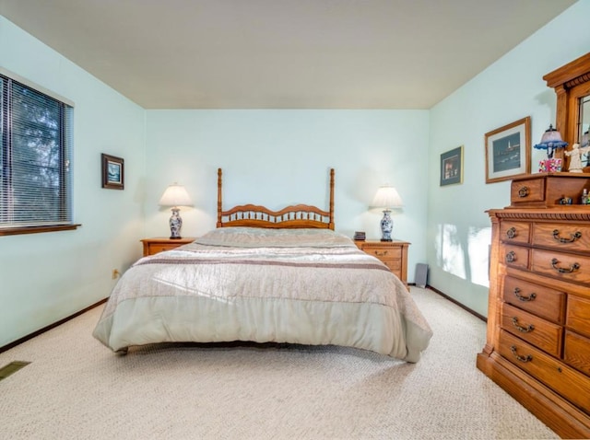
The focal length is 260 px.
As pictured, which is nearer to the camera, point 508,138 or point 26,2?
point 26,2

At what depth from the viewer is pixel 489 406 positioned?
4.75 feet

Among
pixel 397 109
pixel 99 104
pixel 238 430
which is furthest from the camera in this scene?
pixel 397 109

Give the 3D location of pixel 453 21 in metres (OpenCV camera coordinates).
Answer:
(1.16, -1.46, 1.94)

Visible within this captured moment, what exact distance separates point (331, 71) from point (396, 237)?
234 centimetres

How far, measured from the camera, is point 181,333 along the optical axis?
1.76 meters

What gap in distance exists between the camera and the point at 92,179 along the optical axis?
2.86 metres

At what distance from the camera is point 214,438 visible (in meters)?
1.24

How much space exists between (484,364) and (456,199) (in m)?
1.92

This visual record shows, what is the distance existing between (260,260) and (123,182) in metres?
2.45

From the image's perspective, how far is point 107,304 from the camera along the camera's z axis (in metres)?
1.80

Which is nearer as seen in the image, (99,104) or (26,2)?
(26,2)

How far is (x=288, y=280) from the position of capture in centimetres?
178

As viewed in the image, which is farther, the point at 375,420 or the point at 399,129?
the point at 399,129

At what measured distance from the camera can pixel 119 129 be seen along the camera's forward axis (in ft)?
10.7

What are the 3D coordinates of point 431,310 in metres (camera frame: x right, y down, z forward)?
(1.46, 0.97, 2.81)

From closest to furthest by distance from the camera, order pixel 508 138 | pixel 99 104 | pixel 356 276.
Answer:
pixel 356 276 < pixel 508 138 < pixel 99 104

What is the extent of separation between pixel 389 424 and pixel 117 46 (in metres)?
3.38

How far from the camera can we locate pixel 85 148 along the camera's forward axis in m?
2.76

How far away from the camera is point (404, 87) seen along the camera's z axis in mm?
3014

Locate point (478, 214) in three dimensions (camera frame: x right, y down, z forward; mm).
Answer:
(1890, -62, 2713)

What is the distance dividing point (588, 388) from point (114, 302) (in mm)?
2595

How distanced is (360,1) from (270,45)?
819 millimetres
